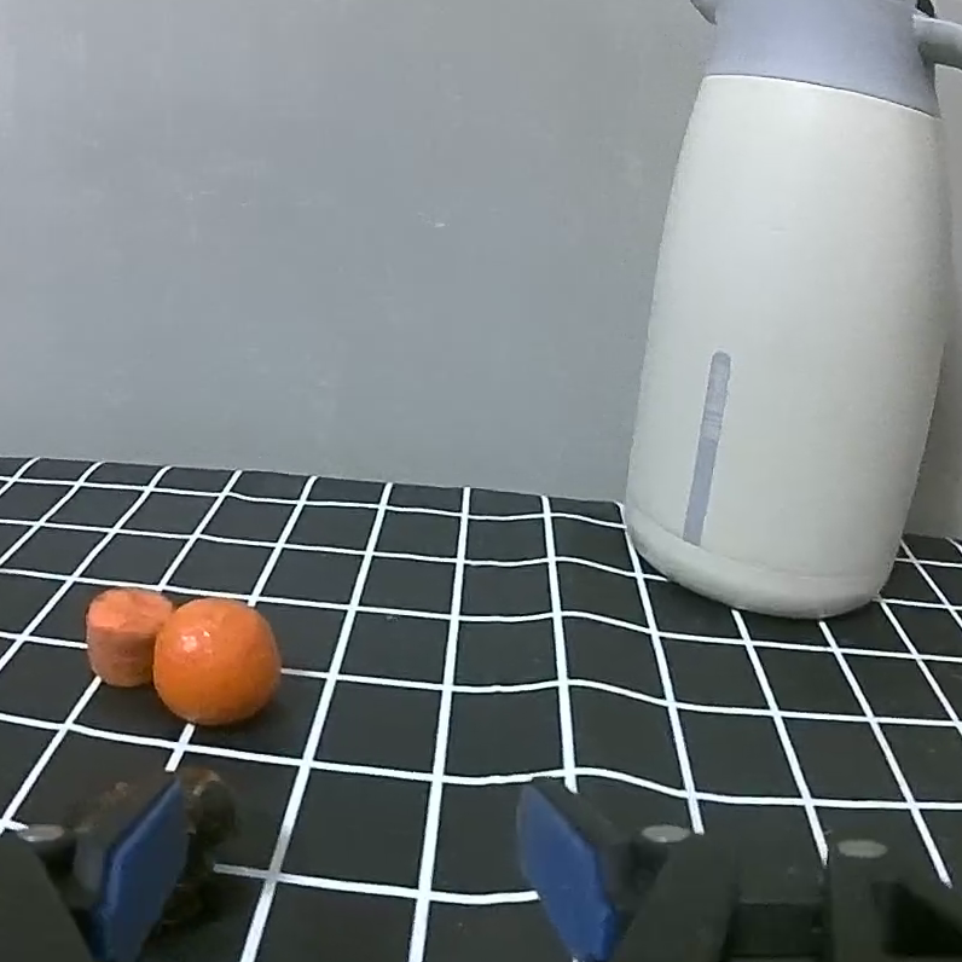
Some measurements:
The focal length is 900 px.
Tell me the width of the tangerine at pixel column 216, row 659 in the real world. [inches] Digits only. 1.5
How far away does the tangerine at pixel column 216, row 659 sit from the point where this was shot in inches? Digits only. 10.4
